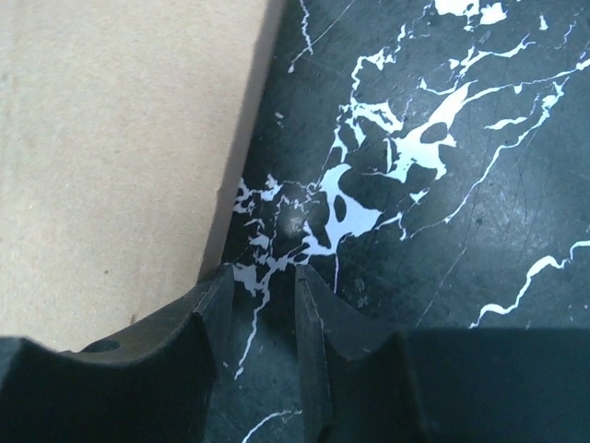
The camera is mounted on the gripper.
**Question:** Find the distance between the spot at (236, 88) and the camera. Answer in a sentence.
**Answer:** From the viewpoint of this photo, the spot at (236, 88) is 14.7 centimeters away.

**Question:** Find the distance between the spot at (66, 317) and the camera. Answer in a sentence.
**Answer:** From the viewpoint of this photo, the spot at (66, 317) is 17.7 centimeters away.

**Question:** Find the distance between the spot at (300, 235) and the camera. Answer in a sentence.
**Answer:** From the viewpoint of this photo, the spot at (300, 235) is 16.0 centimeters away.

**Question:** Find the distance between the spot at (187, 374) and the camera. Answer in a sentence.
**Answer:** From the viewpoint of this photo, the spot at (187, 374) is 8.9 centimeters away.

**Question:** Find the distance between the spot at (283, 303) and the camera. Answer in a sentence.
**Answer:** From the viewpoint of this photo, the spot at (283, 303) is 16.6 centimeters away.

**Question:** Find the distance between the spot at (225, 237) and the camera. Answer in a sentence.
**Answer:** From the viewpoint of this photo, the spot at (225, 237) is 16.7 centimeters away.

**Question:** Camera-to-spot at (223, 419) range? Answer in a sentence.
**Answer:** The spot at (223, 419) has a depth from the camera of 18.0 centimeters.

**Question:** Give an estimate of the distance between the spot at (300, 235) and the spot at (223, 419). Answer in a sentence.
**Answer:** The spot at (223, 419) lies at a distance from the spot at (300, 235) of about 9.4 centimeters.

